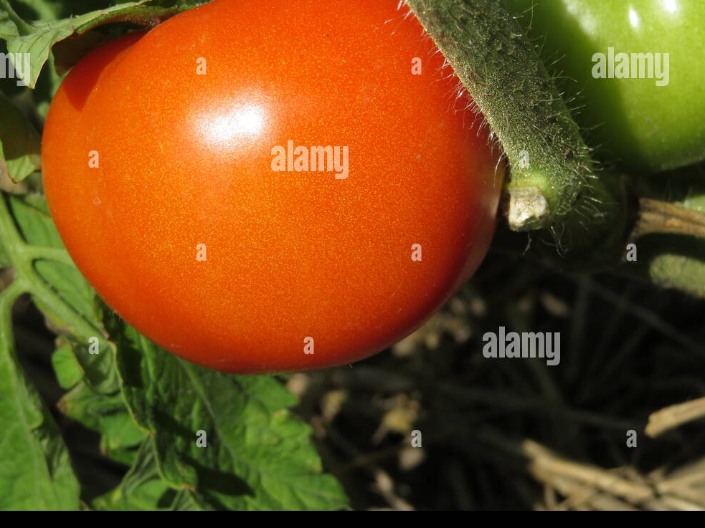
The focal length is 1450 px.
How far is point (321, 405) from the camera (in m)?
0.37
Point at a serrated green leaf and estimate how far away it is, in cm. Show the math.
Location: (220, 431)
Edges: (107, 324), (340, 507)
Size in pixels = √((340 − 107)² + (507 − 324)²) = 296 px
Real size ≈ 5.6 cm
Depth = focal length × real size ÷ size in pixels = 1450 × 5.6 ÷ 296 = 27.4 cm
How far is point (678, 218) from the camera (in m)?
0.26
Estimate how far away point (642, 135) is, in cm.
26.4
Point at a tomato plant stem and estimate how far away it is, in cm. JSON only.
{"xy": [23, 248], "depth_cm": 27.8}
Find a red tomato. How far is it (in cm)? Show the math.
Location: (244, 178)
Edges: (51, 212), (483, 130)
Size in pixels = √((483 − 51)² + (212 − 130)²) = 440 px
Real size ≈ 6.8 cm
Depth = focal length × real size ÷ size in pixels = 1450 × 6.8 ÷ 440 = 22.4 cm
